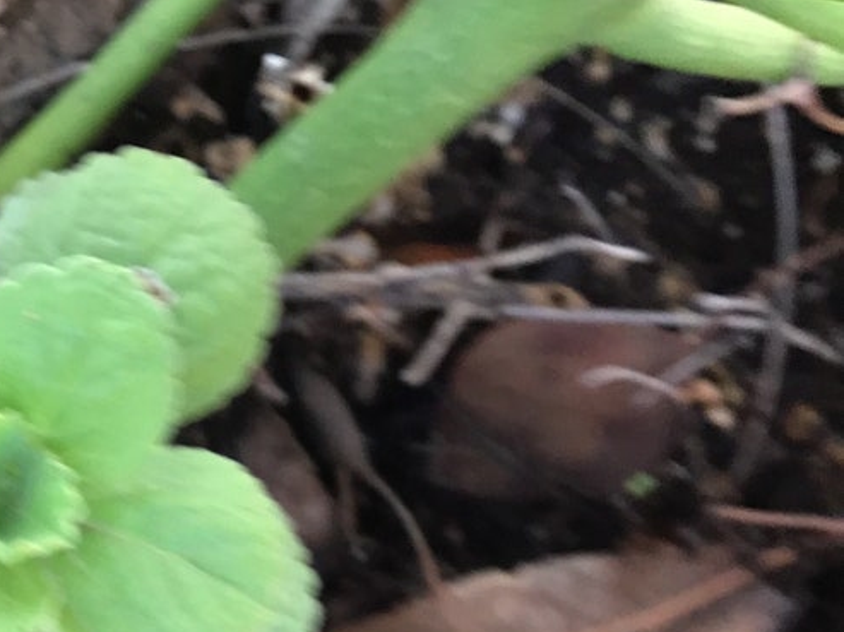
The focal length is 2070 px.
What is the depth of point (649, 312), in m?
0.263
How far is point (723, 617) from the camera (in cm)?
24.4
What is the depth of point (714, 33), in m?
0.212
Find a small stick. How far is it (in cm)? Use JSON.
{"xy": [778, 298], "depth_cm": 26.5}
